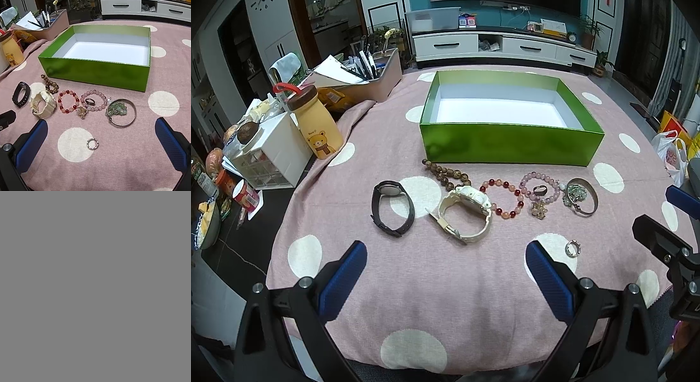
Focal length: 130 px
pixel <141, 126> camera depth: 227 mm
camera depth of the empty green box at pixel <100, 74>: 277 mm
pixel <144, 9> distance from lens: 1466 mm
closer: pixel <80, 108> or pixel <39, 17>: pixel <80, 108>
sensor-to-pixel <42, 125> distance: 103 mm
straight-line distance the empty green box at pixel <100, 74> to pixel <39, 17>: 487 mm
